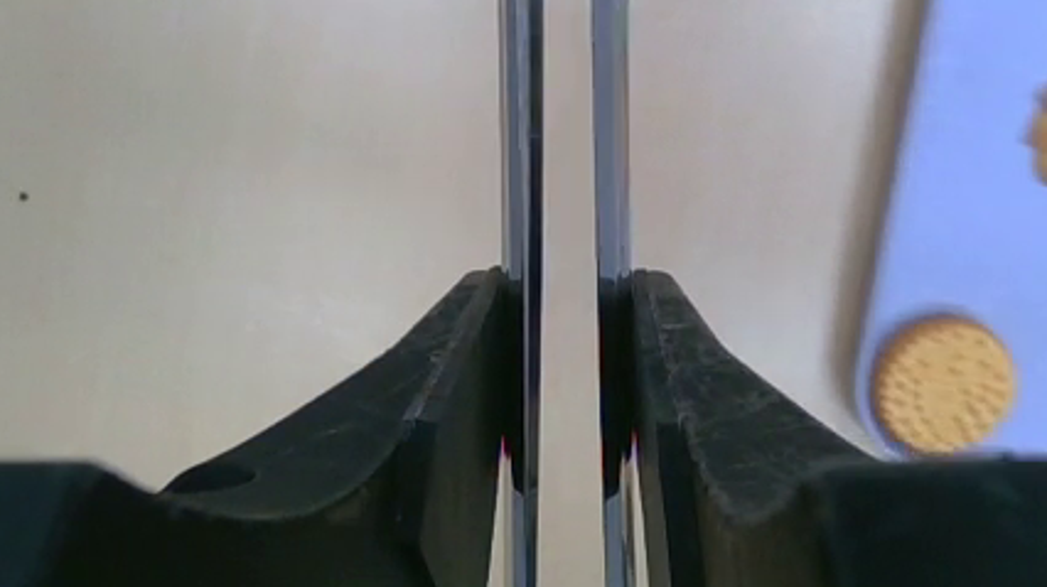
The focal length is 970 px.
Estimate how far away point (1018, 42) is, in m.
0.31
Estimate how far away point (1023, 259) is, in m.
0.33
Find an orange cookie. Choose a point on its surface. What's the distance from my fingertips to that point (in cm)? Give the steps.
Where the fingertips would meet: pixel (568, 285), depth: about 14.9 cm
Orange cookie: pixel (947, 374), depth: about 32.3 cm
Ahead = object depth - fingertip depth = 32.3 - 14.9 = 17.4 cm
Right of the fingertips: about 12.1 cm
Down from the fingertips: about 4.9 cm
Straight-line distance = sqrt(ahead^2 + right^2 + down^2) = sqrt(17.4^2 + 12.1^2 + 4.9^2) = 21.8 cm
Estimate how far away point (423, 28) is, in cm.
30.2
